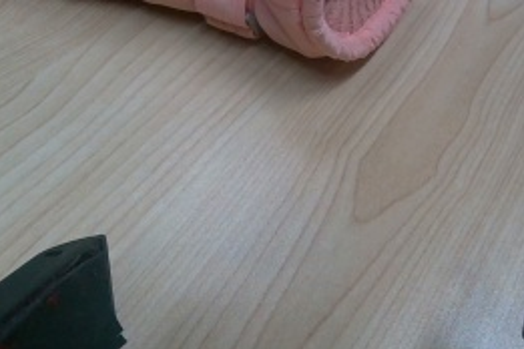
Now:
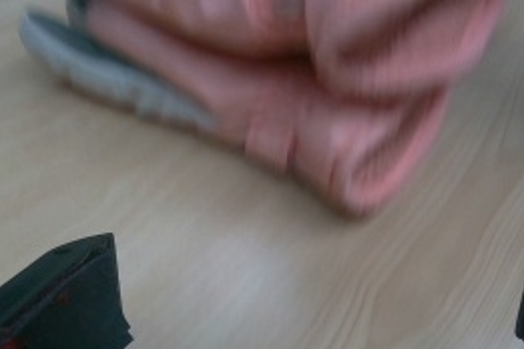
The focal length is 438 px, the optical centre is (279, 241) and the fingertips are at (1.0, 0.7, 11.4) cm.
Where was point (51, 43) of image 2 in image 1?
out of view
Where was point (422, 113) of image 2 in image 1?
out of view
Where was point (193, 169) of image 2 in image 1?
[142, 44]
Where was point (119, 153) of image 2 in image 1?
[46, 35]
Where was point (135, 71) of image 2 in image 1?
out of view
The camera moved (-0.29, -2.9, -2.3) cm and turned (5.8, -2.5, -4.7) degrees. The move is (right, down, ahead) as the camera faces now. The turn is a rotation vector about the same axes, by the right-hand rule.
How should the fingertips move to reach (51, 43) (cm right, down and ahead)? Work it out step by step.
In image 1: out of view, so can't triangulate
Depth: about 22.0 cm
Right of the camera: about -11.6 cm
Down from the camera: about -10.1 cm
From the fingertips = (right, down, depth) - fingertips = (-11.6, -10.1, 22.0) - (1.0, 0.7, 11.4) = (-12.6, -10.8, 10.6) cm
Between the fingers? no
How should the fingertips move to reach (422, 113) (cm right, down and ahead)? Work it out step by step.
In image 1: out of view, so can't triangulate
Depth: about 19.1 cm
Right of the camera = (x - centre x) * depth / focal length = (422 - 279) * 19.1 / 438 = 6.2 cm
Down from the camera = (y - centre y) * depth / focal length = (113 - 241) * 19.1 / 438 = -5.6 cm
From the fingertips = (right, down, depth) - fingertips = (6.2, -5.6, 19.1) - (1.0, 0.7, 11.4) = (5.2, -6.3, 7.7) cm
Between the fingers? no
